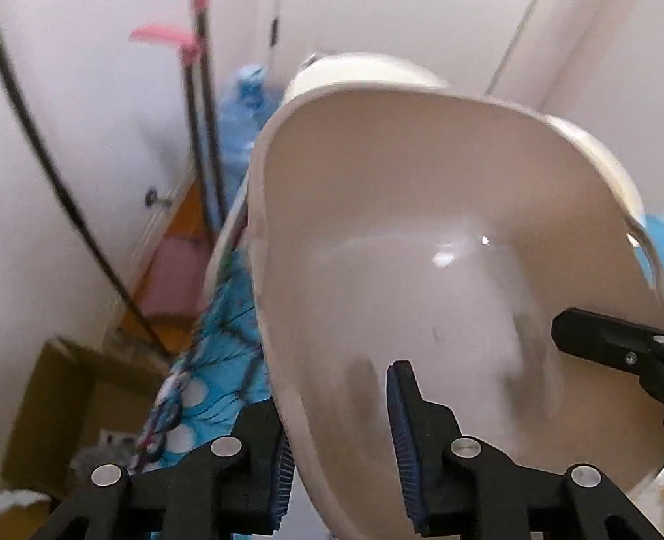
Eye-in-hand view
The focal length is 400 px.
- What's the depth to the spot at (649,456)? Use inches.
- 3.7 in.
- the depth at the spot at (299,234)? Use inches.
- 5.5 in.
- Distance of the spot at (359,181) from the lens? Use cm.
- 14.7 cm.
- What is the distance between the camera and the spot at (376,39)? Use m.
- 1.065 m.
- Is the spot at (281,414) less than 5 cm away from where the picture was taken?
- No.
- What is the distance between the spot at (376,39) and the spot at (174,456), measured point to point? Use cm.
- 121.3 cm.
